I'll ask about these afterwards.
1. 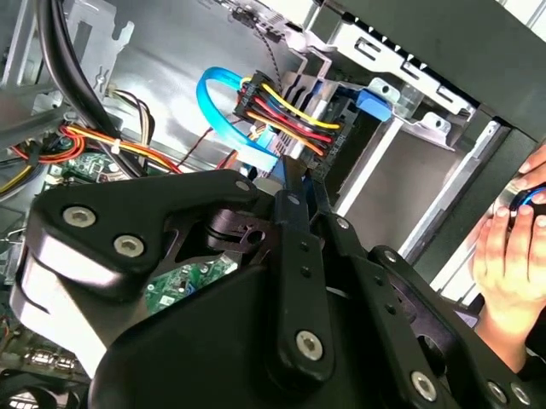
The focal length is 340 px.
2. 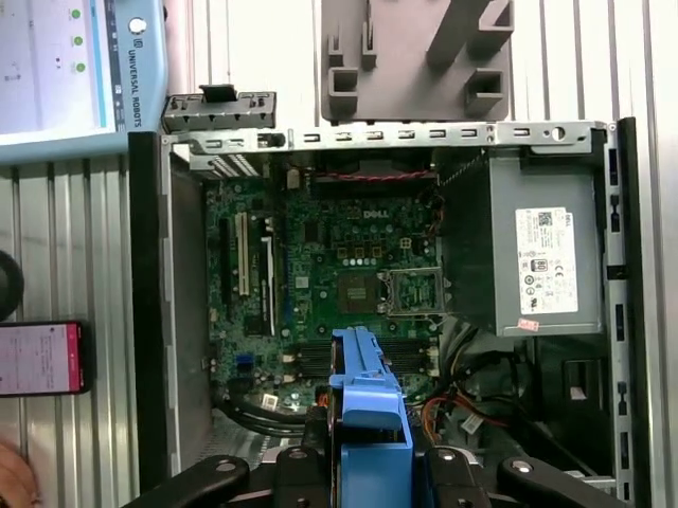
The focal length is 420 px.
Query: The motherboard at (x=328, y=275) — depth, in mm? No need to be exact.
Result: From where the picture was taken, the motherboard at (x=328, y=275) is about 446 mm away.
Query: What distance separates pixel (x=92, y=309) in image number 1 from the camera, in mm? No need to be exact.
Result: Seen from the camera, pixel (x=92, y=309) in image number 1 lies at a depth of 66 mm.
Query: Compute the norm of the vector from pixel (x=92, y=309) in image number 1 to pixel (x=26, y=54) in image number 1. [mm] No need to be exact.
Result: Going straight from pixel (x=92, y=309) in image number 1 to pixel (x=26, y=54) in image number 1 covers 183 mm.
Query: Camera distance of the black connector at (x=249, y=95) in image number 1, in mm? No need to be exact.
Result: The estimated depth of the black connector at (x=249, y=95) in image number 1 from the camera is 164 mm.
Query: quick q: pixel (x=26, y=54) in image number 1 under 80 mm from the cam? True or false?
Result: False
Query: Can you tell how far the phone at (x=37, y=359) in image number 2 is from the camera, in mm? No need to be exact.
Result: The photo places the phone at (x=37, y=359) in image number 2 at a depth of 446 mm.
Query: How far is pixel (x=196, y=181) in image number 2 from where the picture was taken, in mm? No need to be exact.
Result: The distance between the lens and pixel (x=196, y=181) in image number 2 is 425 mm.
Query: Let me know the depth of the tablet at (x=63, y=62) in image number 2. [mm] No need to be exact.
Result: The tablet at (x=63, y=62) in image number 2 has a depth from the camera of 433 mm.
